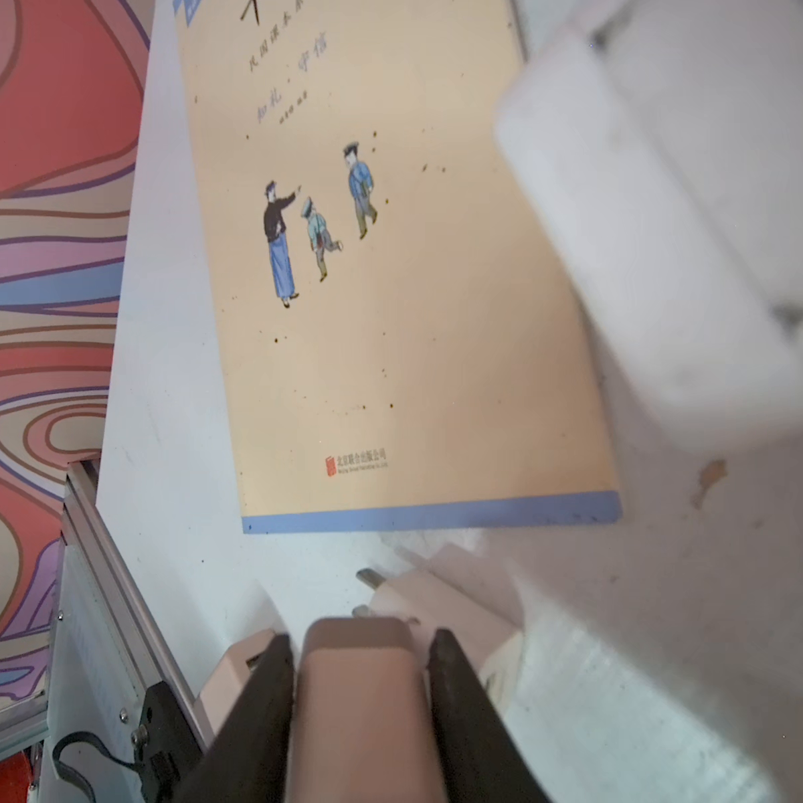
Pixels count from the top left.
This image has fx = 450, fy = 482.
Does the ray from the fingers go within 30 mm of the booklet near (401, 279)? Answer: No
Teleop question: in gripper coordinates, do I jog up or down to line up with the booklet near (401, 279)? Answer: Up
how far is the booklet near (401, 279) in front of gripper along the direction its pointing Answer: Around 8.5 cm
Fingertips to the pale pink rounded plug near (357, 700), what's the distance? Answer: Around 2.0 cm
